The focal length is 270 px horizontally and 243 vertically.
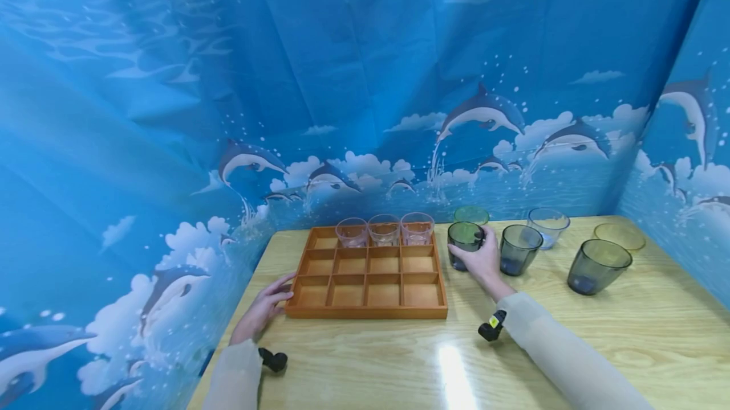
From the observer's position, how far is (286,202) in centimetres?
80.1

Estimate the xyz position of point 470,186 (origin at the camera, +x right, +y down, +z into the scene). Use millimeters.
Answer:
(276, -56, 711)

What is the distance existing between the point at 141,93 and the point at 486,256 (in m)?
0.660

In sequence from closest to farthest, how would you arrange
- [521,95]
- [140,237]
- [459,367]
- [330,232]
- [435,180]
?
[140,237]
[459,367]
[521,95]
[435,180]
[330,232]

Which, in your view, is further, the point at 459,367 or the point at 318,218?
the point at 318,218

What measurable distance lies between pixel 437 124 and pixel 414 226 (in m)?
0.317

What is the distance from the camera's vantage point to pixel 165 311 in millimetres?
451

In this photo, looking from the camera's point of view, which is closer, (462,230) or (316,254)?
(462,230)

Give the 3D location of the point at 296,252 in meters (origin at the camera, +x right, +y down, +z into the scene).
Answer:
(-0.198, 0.148, 0.769)

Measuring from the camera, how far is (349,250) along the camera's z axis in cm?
70.8

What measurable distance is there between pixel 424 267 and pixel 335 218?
30.4 cm

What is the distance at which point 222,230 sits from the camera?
0.644m

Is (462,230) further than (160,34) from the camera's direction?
Yes

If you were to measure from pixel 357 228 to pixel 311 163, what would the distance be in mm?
231

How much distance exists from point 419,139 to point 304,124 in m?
0.273

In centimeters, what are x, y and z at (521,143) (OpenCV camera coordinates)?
(36.7, -16.2, 63.9)

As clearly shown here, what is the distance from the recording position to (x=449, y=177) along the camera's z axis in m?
0.687

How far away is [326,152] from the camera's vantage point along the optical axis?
684 mm

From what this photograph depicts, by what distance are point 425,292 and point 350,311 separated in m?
0.177

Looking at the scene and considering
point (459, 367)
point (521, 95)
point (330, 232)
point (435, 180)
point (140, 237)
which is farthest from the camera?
point (330, 232)

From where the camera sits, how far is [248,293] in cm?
67.6

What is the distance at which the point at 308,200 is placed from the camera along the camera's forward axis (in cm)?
77.6

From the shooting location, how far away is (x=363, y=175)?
692 millimetres
